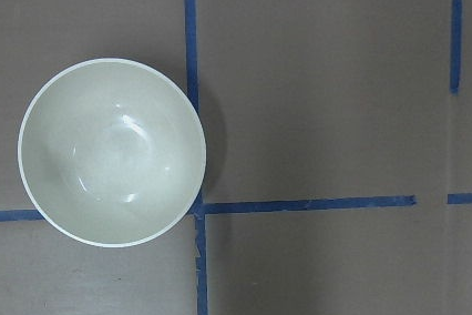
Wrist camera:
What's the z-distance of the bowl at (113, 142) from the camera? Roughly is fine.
48 cm
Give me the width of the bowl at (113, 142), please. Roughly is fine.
15 cm
